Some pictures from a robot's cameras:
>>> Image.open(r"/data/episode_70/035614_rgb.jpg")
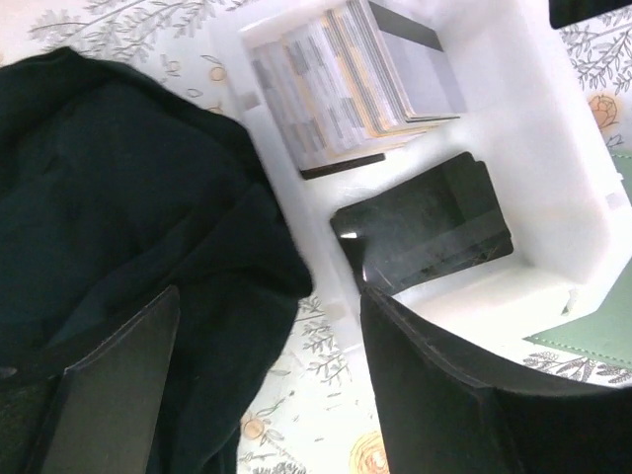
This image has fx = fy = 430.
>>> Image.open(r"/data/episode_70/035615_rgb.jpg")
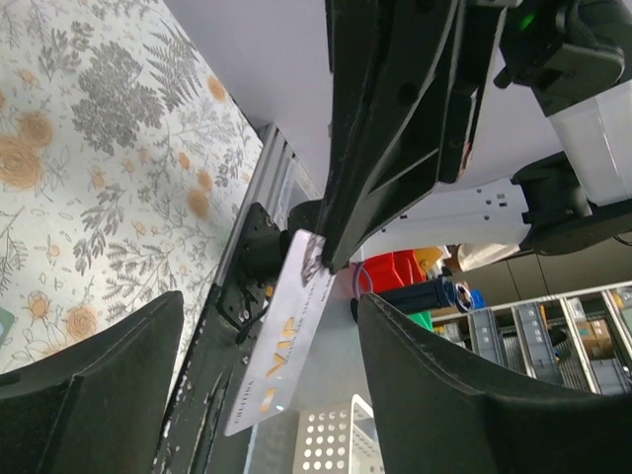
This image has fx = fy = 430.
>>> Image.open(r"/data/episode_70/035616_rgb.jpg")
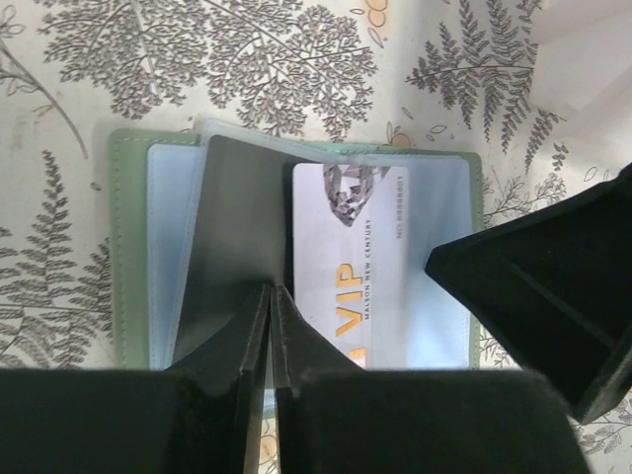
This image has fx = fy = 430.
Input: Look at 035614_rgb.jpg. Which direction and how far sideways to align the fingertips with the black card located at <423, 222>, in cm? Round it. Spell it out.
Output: right: eight centimetres
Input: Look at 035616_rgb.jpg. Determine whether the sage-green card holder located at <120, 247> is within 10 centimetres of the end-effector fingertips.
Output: yes
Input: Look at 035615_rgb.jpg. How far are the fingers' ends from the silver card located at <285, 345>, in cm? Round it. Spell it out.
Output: four centimetres
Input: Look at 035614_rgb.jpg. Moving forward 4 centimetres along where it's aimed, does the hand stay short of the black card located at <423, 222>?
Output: yes
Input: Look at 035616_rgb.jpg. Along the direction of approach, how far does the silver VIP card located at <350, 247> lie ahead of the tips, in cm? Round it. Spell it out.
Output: two centimetres
